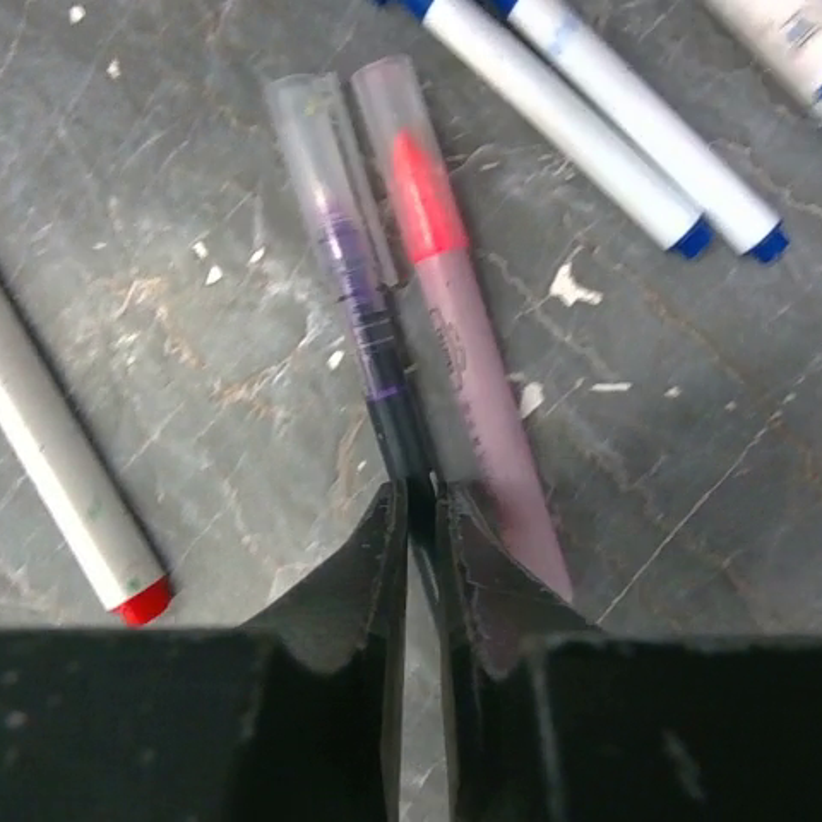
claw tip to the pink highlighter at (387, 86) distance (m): 0.08
